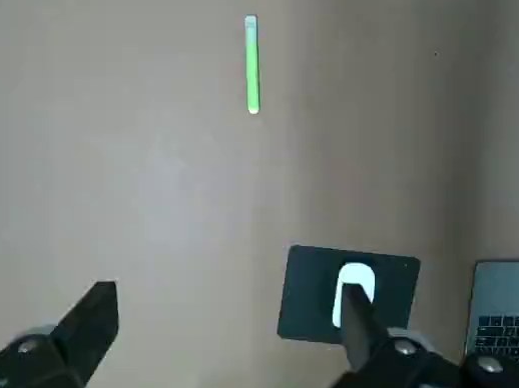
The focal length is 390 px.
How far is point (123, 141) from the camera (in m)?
0.570
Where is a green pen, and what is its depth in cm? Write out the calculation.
Position in the image: (251, 18)
Edges: (250, 15), (253, 113)
Apparent size = √((253 − 250)² + (113 − 15)²) = 98 px
True size ≈ 13.6 cm
Depth = focal length × true size ÷ apparent size = 390 × 13.6 ÷ 98 = 54.1 cm
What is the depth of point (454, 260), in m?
0.604
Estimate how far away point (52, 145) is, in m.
0.571
